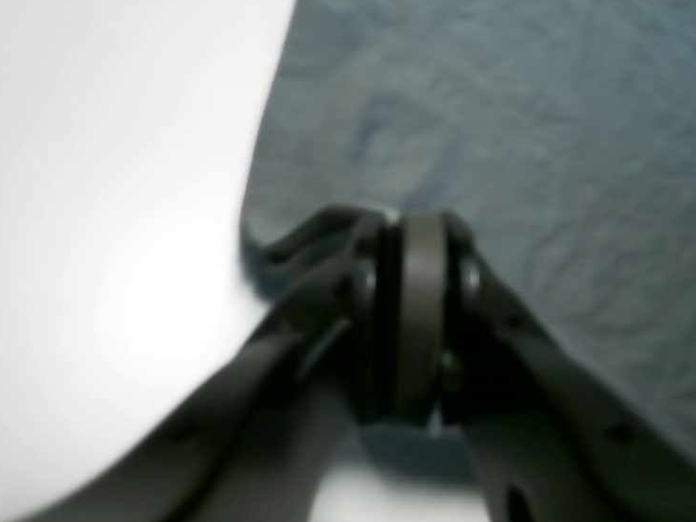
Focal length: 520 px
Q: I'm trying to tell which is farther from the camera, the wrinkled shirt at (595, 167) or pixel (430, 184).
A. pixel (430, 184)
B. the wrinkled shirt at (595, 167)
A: B. the wrinkled shirt at (595, 167)
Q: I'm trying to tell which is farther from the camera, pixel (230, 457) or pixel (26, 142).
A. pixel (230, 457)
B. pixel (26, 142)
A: B. pixel (26, 142)
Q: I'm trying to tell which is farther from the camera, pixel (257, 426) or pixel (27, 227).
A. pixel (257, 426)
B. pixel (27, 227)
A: B. pixel (27, 227)
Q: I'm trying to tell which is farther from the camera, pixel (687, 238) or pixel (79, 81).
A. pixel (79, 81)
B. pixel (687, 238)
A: B. pixel (687, 238)
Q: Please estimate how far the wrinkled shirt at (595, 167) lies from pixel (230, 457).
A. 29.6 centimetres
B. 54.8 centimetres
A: A. 29.6 centimetres
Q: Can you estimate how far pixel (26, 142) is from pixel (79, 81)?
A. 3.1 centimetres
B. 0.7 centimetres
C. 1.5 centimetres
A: A. 3.1 centimetres
